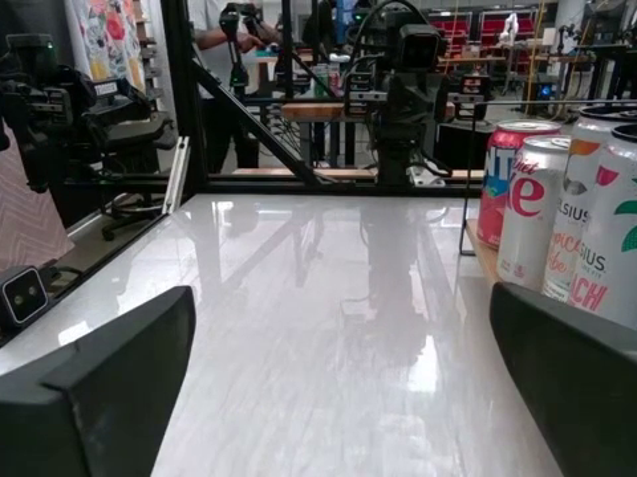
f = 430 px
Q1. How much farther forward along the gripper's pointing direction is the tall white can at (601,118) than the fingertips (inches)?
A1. about 5.8in

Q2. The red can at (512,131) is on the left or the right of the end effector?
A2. right

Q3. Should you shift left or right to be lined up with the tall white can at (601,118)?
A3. right

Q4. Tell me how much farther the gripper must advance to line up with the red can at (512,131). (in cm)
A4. about 30.9cm

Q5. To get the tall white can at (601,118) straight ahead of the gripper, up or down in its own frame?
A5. up

